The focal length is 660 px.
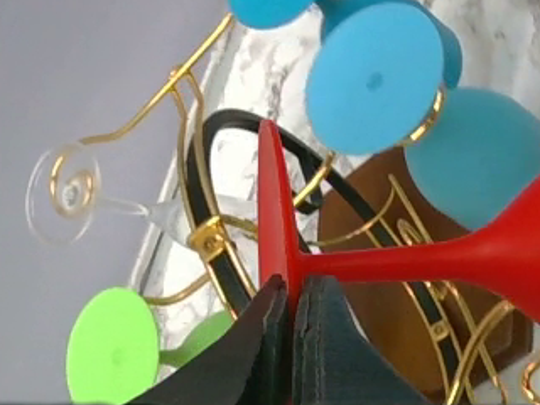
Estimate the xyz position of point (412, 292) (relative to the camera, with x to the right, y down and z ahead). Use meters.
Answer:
(0.117, 0.074, 0.532)

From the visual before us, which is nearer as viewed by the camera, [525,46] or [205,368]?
[205,368]

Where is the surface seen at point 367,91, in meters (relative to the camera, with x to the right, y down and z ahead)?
(0.046, -0.052, 0.309)

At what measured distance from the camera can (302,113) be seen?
66.4cm

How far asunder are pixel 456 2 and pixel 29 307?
1.655 feet

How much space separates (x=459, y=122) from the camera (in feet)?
1.153

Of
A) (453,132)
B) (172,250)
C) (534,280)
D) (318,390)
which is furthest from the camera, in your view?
(172,250)

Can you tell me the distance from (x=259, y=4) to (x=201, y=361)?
297 millimetres

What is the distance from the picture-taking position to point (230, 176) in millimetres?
706

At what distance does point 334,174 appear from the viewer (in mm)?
535

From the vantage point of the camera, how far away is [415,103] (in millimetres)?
287

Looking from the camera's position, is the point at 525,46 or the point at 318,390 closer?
the point at 318,390

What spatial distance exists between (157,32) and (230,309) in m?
0.465

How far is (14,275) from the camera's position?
65.7cm

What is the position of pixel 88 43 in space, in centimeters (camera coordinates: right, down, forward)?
(-17.1, -15.1, 64.7)

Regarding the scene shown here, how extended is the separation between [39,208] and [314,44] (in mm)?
337

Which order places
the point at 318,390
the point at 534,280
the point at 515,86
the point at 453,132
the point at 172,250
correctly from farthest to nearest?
the point at 172,250 > the point at 515,86 > the point at 453,132 > the point at 534,280 > the point at 318,390

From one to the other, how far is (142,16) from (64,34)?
0.089m

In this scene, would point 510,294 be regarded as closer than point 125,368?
Yes

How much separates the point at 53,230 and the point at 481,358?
32.7 cm

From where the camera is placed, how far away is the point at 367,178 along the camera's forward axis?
0.596m

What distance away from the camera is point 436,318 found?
51.0 cm

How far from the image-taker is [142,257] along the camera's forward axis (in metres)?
0.761
